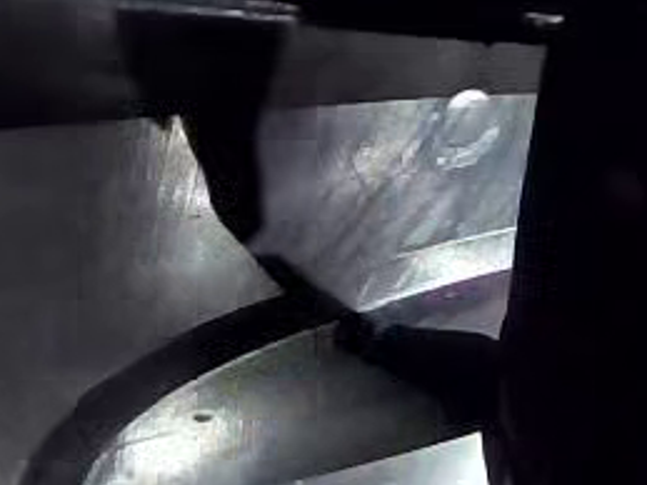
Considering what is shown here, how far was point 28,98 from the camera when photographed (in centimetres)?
6.8

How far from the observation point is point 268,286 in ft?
0.298

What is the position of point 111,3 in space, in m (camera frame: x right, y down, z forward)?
(-0.019, -0.021, 0.064)

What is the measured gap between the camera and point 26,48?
6.4cm

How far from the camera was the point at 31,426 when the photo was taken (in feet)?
0.288

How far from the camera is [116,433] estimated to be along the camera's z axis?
0.306ft

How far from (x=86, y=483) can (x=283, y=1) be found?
6.2 centimetres

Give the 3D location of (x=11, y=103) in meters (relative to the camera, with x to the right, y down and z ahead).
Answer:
(-0.028, -0.013, 0.068)

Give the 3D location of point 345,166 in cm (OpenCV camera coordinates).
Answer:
(0.3, -0.9, 8.5)

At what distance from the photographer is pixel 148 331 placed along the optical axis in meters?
0.088

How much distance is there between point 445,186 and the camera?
92 mm

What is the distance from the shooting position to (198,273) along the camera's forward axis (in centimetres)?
8.6

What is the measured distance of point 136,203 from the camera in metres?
0.079
